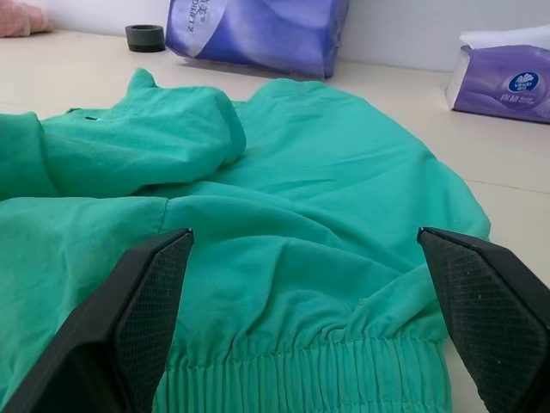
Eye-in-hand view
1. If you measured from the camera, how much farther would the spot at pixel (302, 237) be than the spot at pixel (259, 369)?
approx. 0.041m
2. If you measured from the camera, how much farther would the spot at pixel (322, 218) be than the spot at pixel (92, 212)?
approx. 0.049m
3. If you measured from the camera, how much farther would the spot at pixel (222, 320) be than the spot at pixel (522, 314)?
approx. 0.055m
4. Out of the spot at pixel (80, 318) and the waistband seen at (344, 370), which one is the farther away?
the waistband seen at (344, 370)
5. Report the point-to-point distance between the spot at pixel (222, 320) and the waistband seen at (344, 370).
approx. 0.044m
